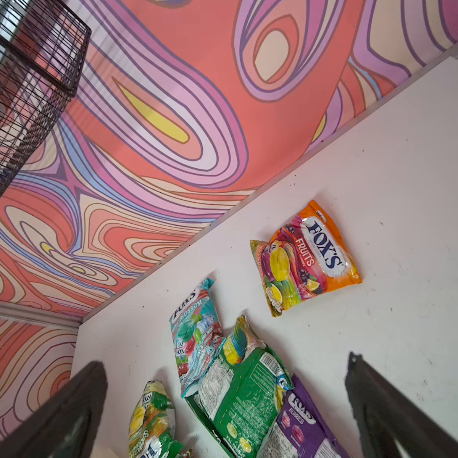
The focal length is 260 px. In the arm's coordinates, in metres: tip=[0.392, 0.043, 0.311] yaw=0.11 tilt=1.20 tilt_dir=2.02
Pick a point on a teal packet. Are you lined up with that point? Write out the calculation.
Teal packet: pixel (193, 333)
Where the gripper would land if lowered vertically: (392, 402)
Gap right in the image ≈ -0.278 m
Gap up in the image ≈ 0.107 m
Image right, in the arm's axes = (cos(yaw), sin(yaw)) = (cos(0.11), sin(0.11)) = (0.994, 0.110)
Image up, in the arm's axes = (-sin(yaw), cos(yaw)) = (-0.110, 0.994)
Move = gap right × image right + gap up × image up = -0.278 × (0.994, 0.110) + 0.107 × (-0.110, 0.994) = (-0.288, 0.076) m
New position = tip + move = (0.392, 0.043) + (-0.288, 0.076) = (0.104, 0.119) m
Distance to move = √((-0.288)² + 0.076²) = 0.298 m
Lined up (within 0.02 m)? 0.298 ≥ 0.02, so no
